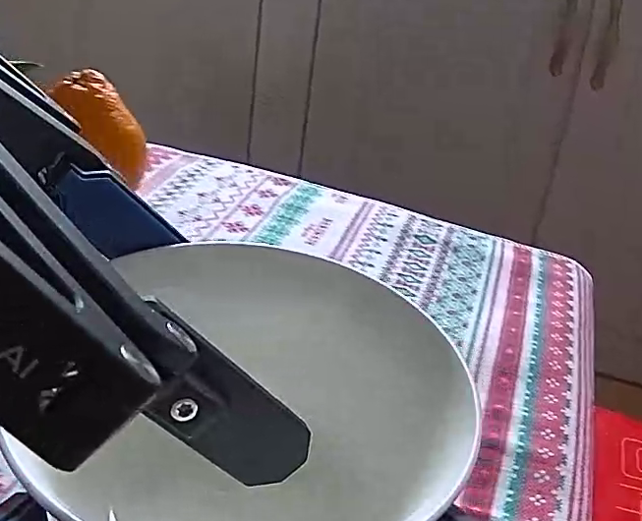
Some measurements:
Question: closer to camera: point (507, 343) or point (208, 105)?
Answer: point (507, 343)

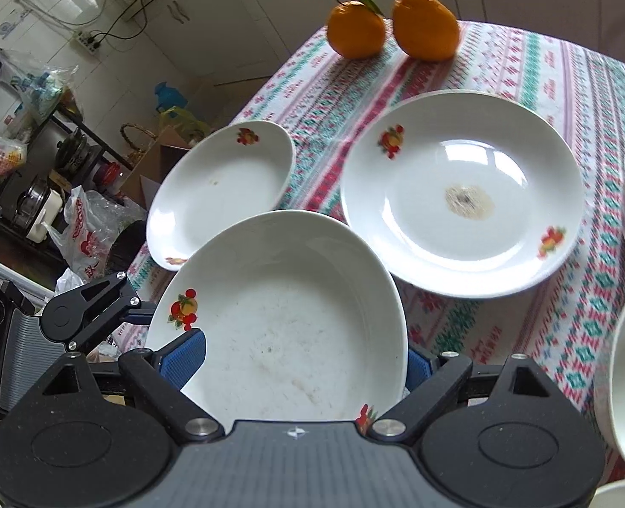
Question: closer to camera: point (124, 120) or point (278, 343)?
Answer: point (278, 343)

